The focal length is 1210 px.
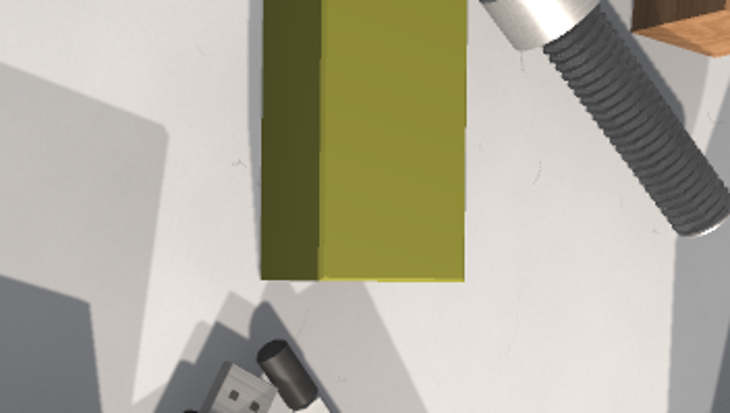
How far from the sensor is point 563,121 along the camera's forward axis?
294 millimetres

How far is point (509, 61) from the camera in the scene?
286mm

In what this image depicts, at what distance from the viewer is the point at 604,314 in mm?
299

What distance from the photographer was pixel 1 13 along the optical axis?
0.223m

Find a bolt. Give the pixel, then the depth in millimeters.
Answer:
(602, 73), 277 millimeters

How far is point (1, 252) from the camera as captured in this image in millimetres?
221
